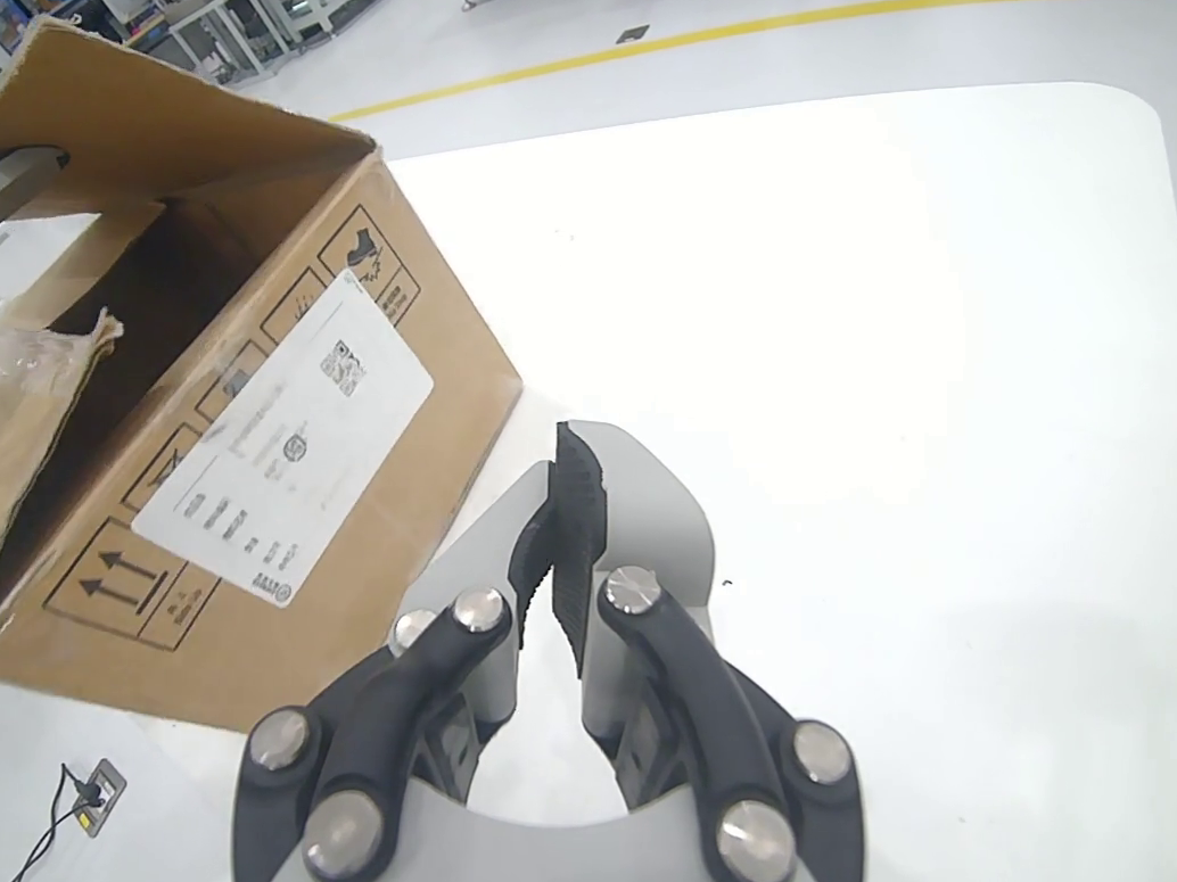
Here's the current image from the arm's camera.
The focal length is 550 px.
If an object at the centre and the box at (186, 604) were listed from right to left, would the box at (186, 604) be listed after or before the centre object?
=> after
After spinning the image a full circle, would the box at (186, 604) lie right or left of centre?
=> left
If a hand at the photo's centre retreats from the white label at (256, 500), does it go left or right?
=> right
